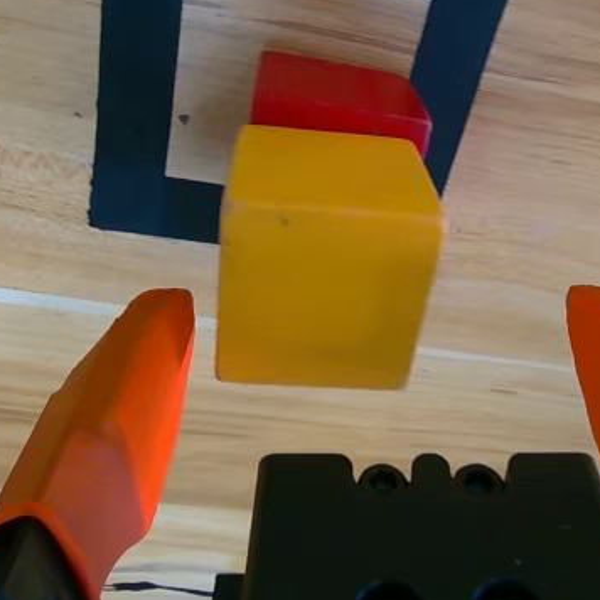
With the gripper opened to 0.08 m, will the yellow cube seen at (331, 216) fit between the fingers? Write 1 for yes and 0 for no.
1
